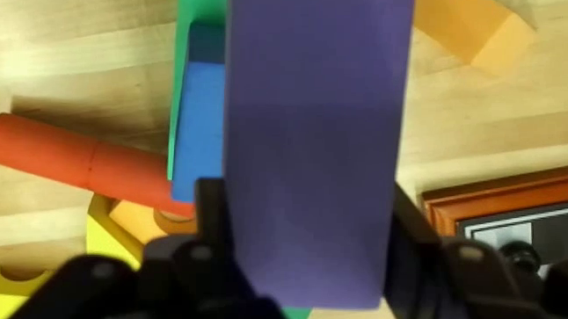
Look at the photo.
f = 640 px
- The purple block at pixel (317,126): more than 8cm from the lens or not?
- Yes
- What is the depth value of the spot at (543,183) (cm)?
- Roughly 50.0cm
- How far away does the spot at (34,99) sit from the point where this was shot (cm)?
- Roughly 44.4cm
